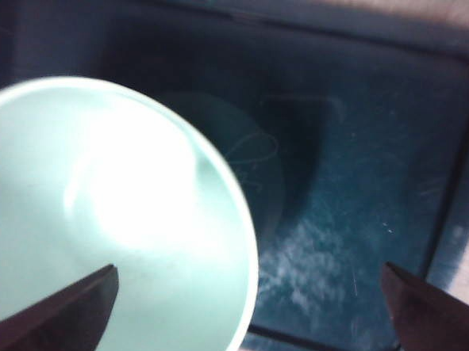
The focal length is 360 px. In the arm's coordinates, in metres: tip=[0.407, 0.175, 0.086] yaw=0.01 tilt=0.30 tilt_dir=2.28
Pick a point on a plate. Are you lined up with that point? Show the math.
Plate: pixel (179, 261)
Going straight down, the gripper lands at: (252, 274)
Error right in the picture: about -0.043 m
Error up in the picture: about -0.014 m (measured parallel to the ground, though from here the point appears above the landing spot)
Picture right, in the arm's axes = (cos(yaw), sin(yaw)) = (cos(0.01), sin(0.01)) = (1.000, 0.010)
Picture up, in the arm's axes = (-sin(yaw), cos(yaw)) = (-0.010, 1.000)
Move = error right * picture right + error up * picture up = -0.043 * (1.000, 0.010) + (-0.014) * (-0.010, 1.000) = (-0.043, -0.014) m
Target = tip + move = (0.407, 0.175) + (-0.043, -0.014) = (0.364, 0.161) m
Length of the move = sqrt((-0.043)^2 + (-0.014)^2) = 0.045 m
Lined up (within 0.02 m)? 0.045 >= 0.02, so no
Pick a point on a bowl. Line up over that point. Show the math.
Bowl: pixel (109, 215)
Going straight down, the gripper lands at: (252, 274)
Error right in the picture: about -0.079 m
Error up in the picture: about 0.008 m
Picture right, in the arm's axes = (cos(yaw), sin(yaw)) = (cos(0.01), sin(0.01)) = (1.000, 0.010)
Picture up, in the arm's axes = (-sin(yaw), cos(yaw)) = (-0.010, 1.000)
Move = error right * picture right + error up * picture up = -0.079 * (1.000, 0.010) + 0.008 * (-0.010, 1.000) = (-0.079, 0.007) m
Target = tip + move = (0.407, 0.175) + (-0.079, 0.007) = (0.328, 0.182) m
Length of the move = sqrt((-0.079)^2 + 0.007^2) = 0.079 m
Lined up before the move (within 0.02 m)? 0.079 >= 0.02, so no
